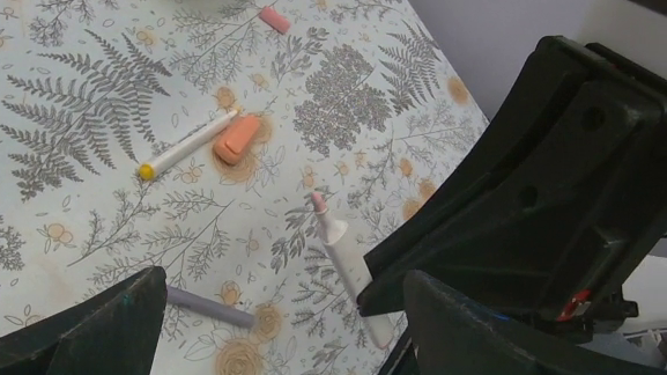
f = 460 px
vertically in the picture, does the white-pink pen at (341, 248) go down or up to reach the yellow cap at (147, 174)? Answer: Up.
gripper needs to avoid the white-pink pen at (341, 248) — move left or right? Answer: Left.
which way does the white-pink pen at (341, 248) need to move to get to the yellow cap at (147, 174)? left or right? Answer: Left.
If a person carried the white-pink pen at (341, 248) to the yellow cap at (147, 174), would they be moving it farther from the camera or closer to the camera? Answer: Farther.
